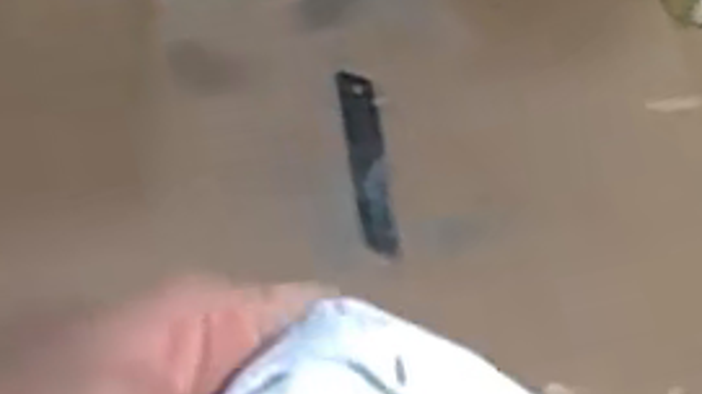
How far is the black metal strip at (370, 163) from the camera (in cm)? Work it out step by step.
Endpoints: (353, 72), (383, 256)
Real span ≈ 8.5 cm
Span in pixels = √((383 - 353)² + (256 - 72)²) = 186 px
Focal length ≈ 1510 px
Distance = focal length · real span / span in pixels = 1510 · 8.5 / 186 = 69.0 cm
